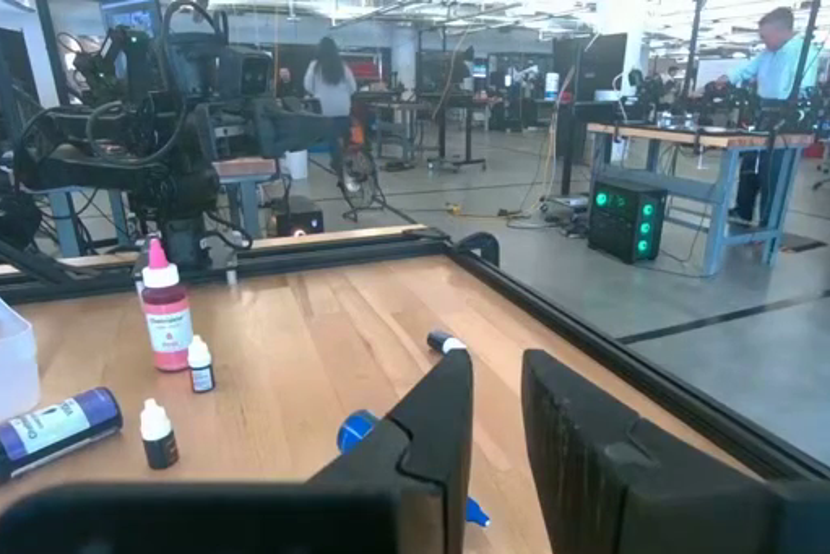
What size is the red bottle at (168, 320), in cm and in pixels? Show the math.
Real span: about 11.8 cm
Opposite edges: (152, 239), (178, 370)
Span in the image = sqrt((178 - 152)^2 + (370 - 239)^2) = 134 px
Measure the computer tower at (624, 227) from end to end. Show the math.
Real span: about 48.4 cm
Opposite edges: (620, 258), (631, 182)
Span in the image = sqrt((631 - 620)^2 + (258 - 182)^2) = 77 px
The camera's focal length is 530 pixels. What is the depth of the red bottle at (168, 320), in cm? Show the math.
Distance = focal length * real span / span in the image = 530 * 11.8 / 134 = 46.7 cm
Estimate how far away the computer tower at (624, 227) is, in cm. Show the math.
Distance = focal length * real span / span in the image = 530 * 48.4 / 77 = 333.1 cm
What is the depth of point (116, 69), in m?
0.606
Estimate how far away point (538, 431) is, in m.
0.093
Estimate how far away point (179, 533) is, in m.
0.036
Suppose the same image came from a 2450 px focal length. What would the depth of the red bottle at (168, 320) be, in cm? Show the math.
Distance = focal length * real span / span in the image = 2450 * 11.8 / 134 = 215.7 cm
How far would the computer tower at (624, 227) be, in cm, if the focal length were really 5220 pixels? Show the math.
Distance = focal length * real span / span in the image = 5220 * 48.4 / 77 = 3281.1 cm
